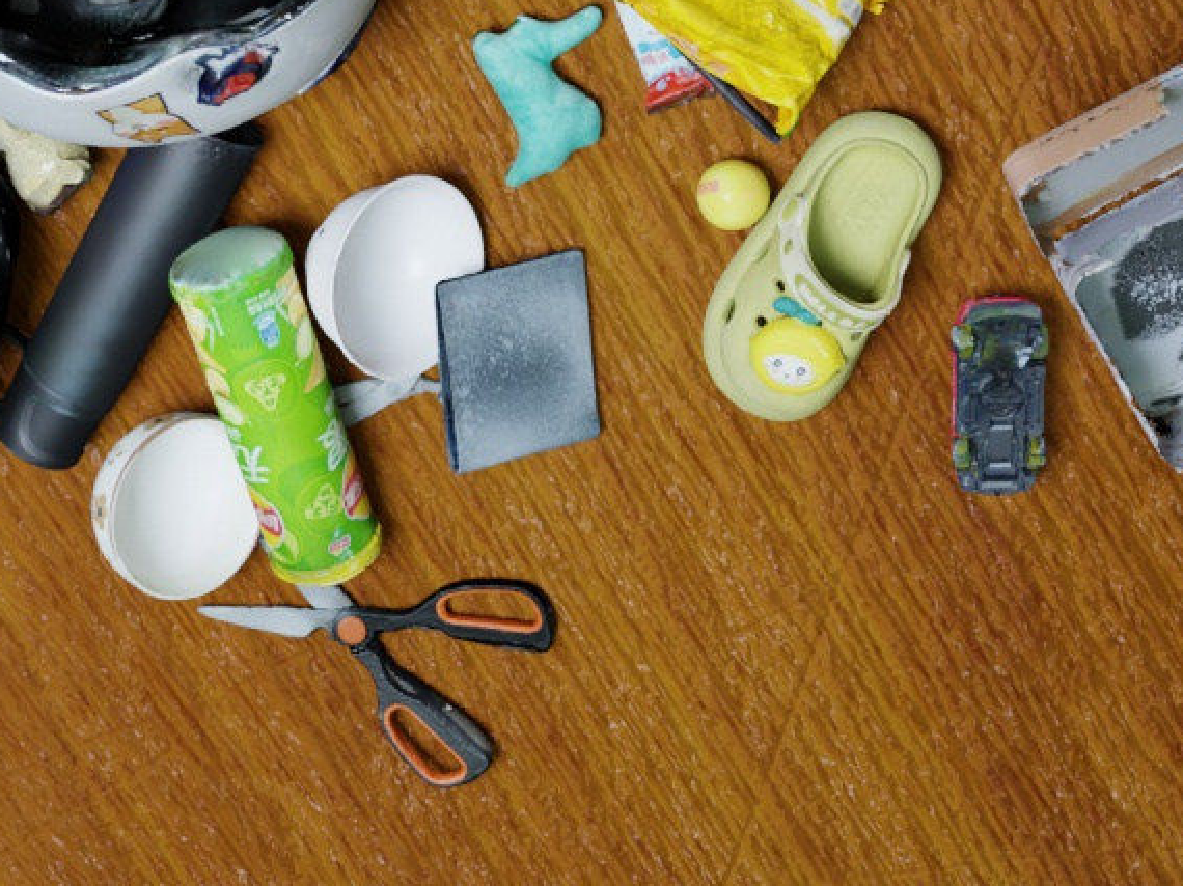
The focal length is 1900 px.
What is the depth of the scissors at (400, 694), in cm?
120.6
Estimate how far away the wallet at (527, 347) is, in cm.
111.3
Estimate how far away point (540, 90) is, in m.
1.06
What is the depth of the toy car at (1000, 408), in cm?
108.3
